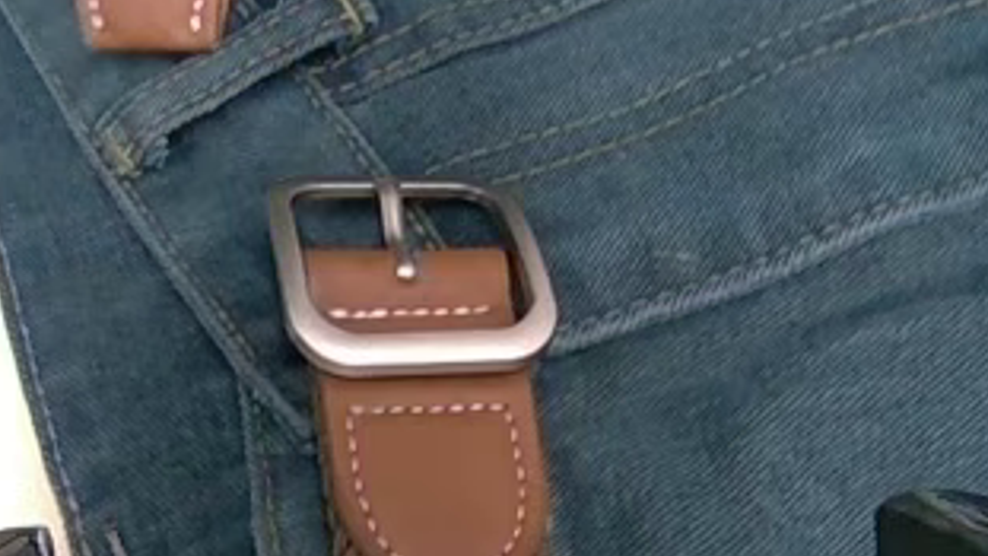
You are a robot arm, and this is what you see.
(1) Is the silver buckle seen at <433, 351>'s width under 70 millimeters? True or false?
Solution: true
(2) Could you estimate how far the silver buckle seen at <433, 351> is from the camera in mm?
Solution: about 185 millimeters
